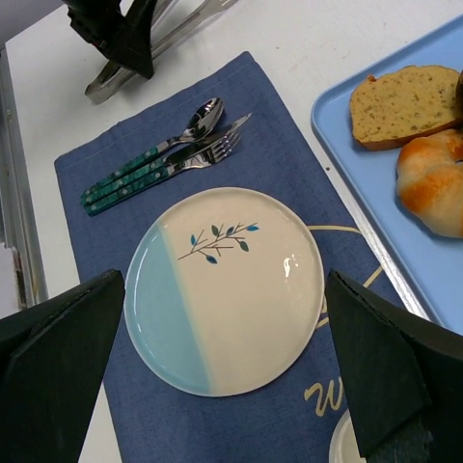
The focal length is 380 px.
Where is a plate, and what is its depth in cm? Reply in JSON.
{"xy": [224, 298], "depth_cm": 37.5}
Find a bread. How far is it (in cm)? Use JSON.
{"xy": [399, 106], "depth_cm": 36.6}
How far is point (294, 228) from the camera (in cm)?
37.7
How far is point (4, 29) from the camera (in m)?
0.67
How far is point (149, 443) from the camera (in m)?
0.35
